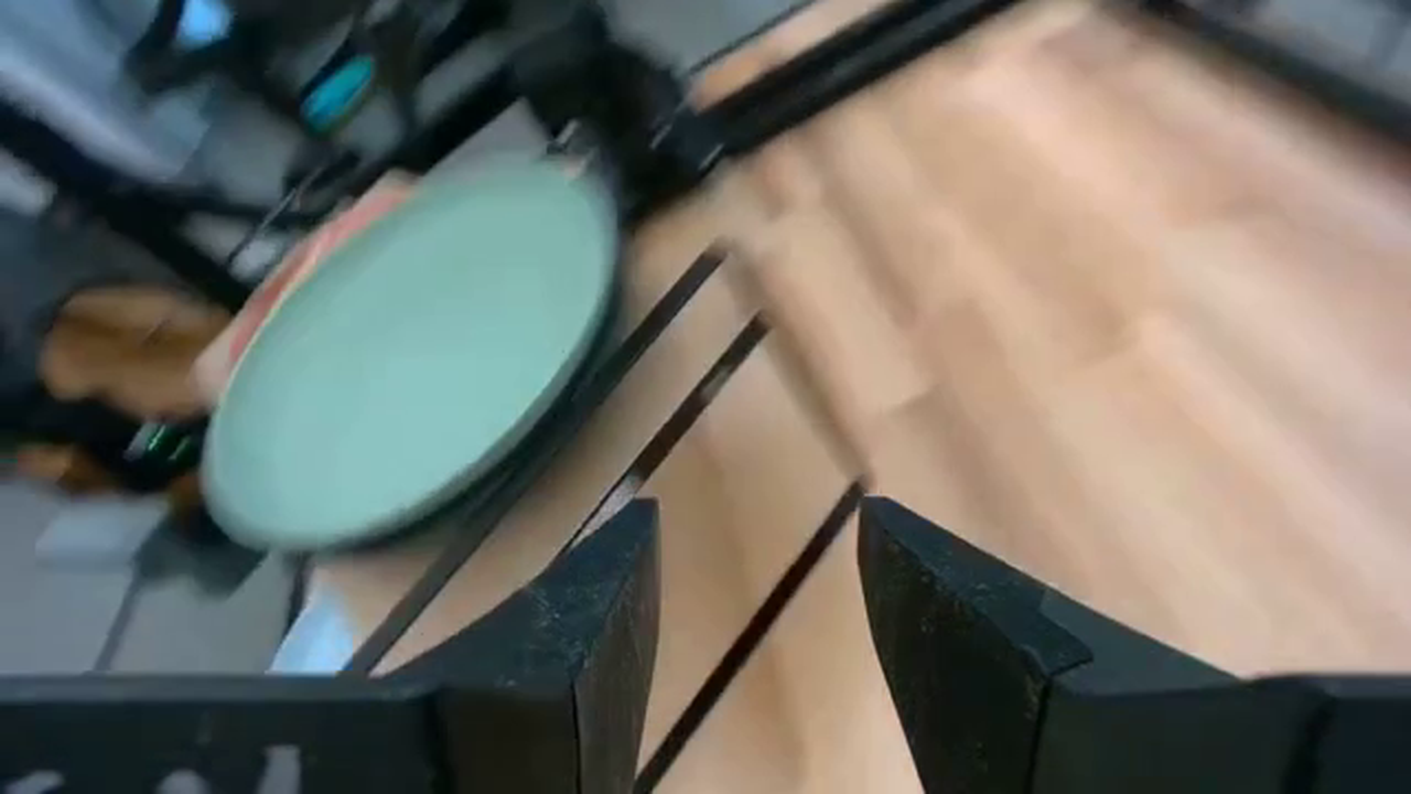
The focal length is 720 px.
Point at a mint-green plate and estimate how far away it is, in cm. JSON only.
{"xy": [413, 356], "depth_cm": 31.5}
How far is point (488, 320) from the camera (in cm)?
31.0
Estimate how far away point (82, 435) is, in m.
0.680
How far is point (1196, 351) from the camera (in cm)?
34.8
